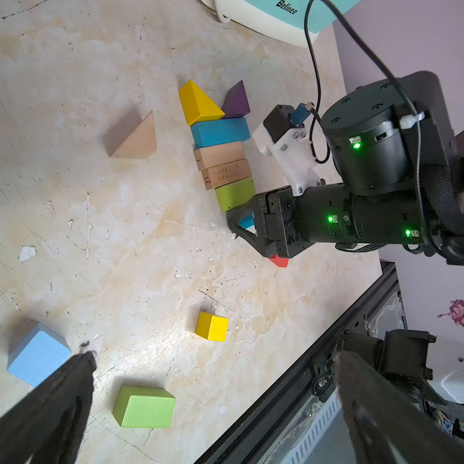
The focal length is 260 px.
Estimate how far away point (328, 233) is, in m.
0.254
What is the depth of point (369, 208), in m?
0.219
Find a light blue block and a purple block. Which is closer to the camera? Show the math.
Light blue block: at (41, 353), depth ≈ 19.2 cm
Purple block: at (234, 108), depth ≈ 34.3 cm
Comparison: 19.2 < 34.3
Closer to the camera: light blue block
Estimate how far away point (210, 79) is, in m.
0.357
